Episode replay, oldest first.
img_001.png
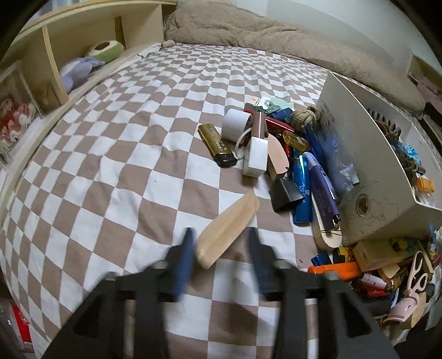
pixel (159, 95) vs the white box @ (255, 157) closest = white box @ (255, 157)
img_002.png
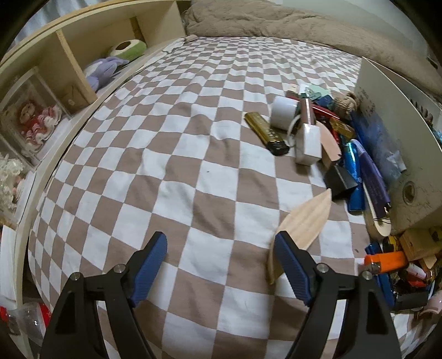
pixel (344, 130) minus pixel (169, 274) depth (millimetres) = 47
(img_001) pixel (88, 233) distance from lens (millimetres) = 131
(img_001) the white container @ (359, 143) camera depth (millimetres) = 144
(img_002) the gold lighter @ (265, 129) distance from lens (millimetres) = 197
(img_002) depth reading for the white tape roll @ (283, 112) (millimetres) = 178
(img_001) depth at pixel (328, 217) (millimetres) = 150
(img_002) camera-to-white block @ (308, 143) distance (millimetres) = 155
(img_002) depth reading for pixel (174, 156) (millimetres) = 189
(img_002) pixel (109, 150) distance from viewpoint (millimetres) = 210
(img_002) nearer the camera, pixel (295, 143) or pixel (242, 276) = pixel (242, 276)
